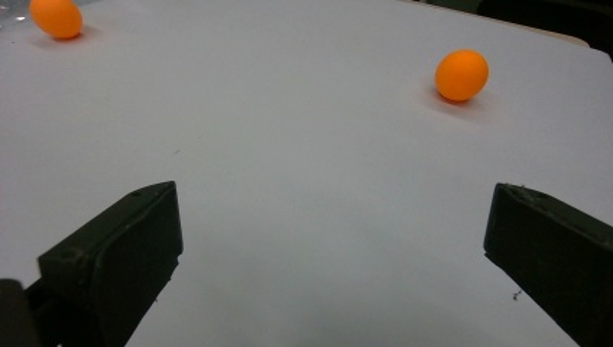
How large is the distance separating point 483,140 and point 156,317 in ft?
0.789

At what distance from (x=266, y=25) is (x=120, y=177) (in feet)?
0.825

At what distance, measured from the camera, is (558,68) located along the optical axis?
0.319 m

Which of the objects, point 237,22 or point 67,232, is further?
point 237,22

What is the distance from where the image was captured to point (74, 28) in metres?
0.309

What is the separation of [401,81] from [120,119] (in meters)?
0.237

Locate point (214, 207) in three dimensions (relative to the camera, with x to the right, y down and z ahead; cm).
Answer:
(-5.3, 1.9, 18.3)

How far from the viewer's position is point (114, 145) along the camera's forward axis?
214 mm

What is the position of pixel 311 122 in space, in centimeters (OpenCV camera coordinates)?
(0.5, -4.0, 24.2)

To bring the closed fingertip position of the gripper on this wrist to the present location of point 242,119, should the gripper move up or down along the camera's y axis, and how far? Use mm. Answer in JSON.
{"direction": "up", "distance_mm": 50}

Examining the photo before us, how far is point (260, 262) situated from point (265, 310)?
0.024 metres

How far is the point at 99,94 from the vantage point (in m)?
0.254

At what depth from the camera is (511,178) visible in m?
0.210

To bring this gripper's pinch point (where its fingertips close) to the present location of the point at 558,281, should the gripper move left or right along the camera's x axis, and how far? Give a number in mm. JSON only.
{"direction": "right", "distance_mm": 47}

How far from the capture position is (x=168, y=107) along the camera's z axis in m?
0.246

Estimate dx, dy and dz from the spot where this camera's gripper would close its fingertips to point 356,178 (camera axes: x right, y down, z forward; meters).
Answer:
(0.024, -0.005, 0.092)

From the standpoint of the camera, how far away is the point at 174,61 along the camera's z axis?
0.296 meters

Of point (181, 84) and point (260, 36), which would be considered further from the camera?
point (260, 36)

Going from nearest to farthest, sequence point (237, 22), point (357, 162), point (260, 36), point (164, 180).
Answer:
point (164, 180) → point (357, 162) → point (260, 36) → point (237, 22)

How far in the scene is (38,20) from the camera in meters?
0.295

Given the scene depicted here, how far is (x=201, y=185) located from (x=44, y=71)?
0.683 feet

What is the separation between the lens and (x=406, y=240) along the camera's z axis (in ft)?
0.570

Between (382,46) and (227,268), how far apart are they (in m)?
0.282

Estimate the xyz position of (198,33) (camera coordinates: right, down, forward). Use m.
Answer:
(-0.115, -0.152, 0.339)

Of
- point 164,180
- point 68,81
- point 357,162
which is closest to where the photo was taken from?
point 164,180

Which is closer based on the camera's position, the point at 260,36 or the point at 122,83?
the point at 122,83

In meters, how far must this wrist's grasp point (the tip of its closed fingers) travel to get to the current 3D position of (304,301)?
0.065
